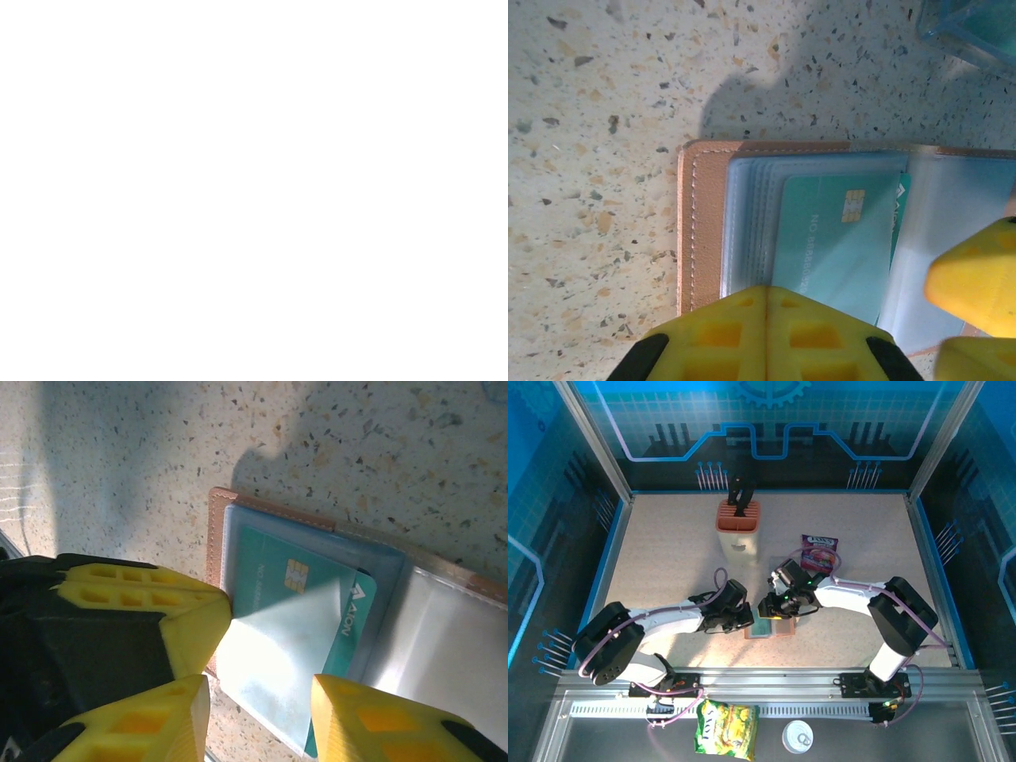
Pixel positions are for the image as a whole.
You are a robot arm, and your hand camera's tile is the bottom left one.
- What translation of the gripper, in its own frame, lands the fingertips on the teal plastic card @ (274, 567)?
a) 6mm to the right, then 23mm down, then 37mm forward
b) 6mm to the right, then 23mm up, then 37mm forward
- b) 6mm to the right, then 23mm up, then 37mm forward
- How far away along the pointing direction is the brown wallet @ (216, 531) from the gripper fingertips?
a) 73mm
b) 149mm
- a) 73mm
- Horizontal alignment with the brown wallet @ (216, 531) requires moving which way, left or right?
a) right
b) left
- b) left
- From what the wrist cam shows, up or down to be dead-on the brown wallet @ (216, 531)?
a) up
b) down
- a) up
